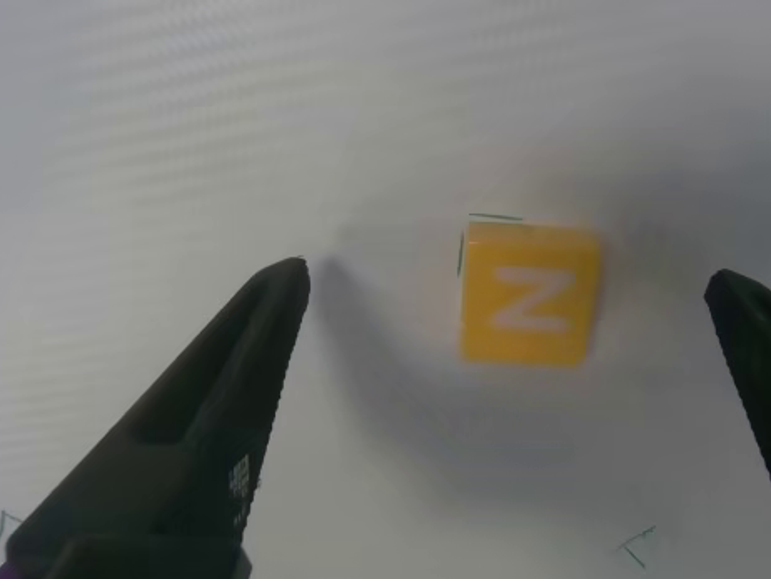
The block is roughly 29 millimetres across.
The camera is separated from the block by 116 millimetres.
